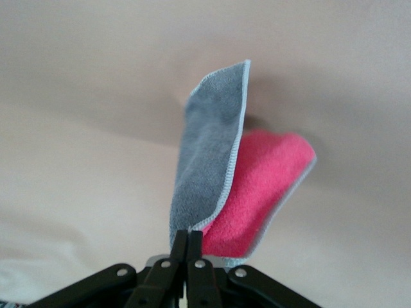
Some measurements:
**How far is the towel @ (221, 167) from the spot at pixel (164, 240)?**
14.8 in.

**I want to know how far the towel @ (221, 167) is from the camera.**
7.7 in.

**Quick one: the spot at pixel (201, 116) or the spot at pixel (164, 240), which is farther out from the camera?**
The spot at pixel (164, 240).

